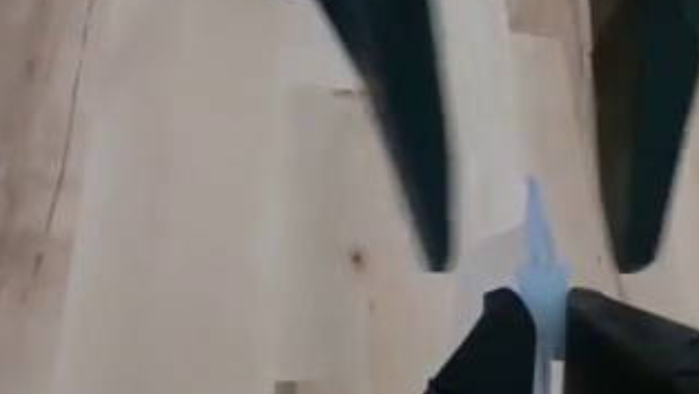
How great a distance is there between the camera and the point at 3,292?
33.4 cm

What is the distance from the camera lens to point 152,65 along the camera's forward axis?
15.28 inches

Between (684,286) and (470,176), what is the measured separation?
13.1 cm

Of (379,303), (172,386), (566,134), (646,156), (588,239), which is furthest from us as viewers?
(566,134)

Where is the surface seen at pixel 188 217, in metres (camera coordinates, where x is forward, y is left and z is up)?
(0.356, 0.074, -0.009)

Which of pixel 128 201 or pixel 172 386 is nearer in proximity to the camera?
pixel 172 386

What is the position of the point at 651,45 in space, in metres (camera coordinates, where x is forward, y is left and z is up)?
(0.109, -0.048, 0.024)

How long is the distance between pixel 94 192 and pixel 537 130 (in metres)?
0.230

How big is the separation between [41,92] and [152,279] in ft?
0.365

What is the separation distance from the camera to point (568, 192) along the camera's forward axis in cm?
38.6

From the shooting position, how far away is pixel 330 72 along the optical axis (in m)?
0.399

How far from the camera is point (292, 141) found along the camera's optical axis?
37.9cm

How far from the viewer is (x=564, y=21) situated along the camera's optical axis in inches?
17.18

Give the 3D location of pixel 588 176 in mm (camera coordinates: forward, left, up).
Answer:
(391, -135, 11)

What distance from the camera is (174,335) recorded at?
333mm

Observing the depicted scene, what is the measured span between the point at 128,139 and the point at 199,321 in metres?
0.099

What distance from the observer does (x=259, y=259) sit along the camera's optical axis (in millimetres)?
351

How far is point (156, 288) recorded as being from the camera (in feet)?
1.118

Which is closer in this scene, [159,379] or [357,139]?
[159,379]

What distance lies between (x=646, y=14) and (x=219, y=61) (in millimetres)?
308

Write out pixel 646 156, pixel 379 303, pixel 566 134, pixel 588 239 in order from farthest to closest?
pixel 566 134
pixel 588 239
pixel 379 303
pixel 646 156

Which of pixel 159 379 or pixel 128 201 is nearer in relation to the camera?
pixel 159 379

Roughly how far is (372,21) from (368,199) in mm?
259
